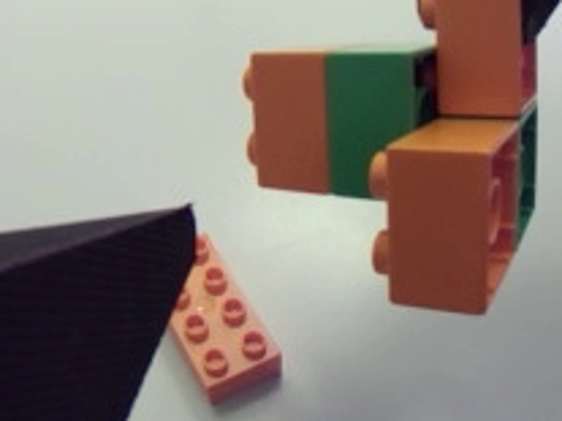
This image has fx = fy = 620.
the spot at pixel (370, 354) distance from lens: 24.7 centimetres
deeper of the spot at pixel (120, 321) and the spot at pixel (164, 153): the spot at pixel (164, 153)
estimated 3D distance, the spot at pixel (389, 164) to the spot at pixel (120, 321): 5.8 centimetres
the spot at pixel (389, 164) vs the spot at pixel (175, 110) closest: the spot at pixel (389, 164)
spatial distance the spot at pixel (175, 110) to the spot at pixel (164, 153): 3.3 centimetres
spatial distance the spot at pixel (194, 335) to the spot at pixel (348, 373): 6.3 centimetres
